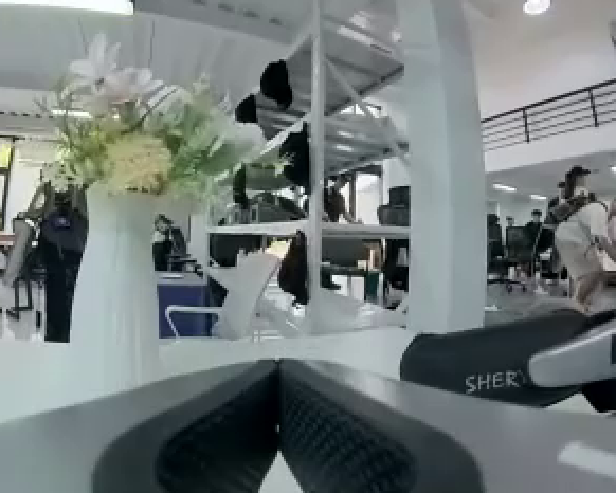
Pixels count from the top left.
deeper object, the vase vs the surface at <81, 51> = The surface at <81, 51>.
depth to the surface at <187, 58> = 3.18m.
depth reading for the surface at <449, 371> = 0.22m.
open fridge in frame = No.
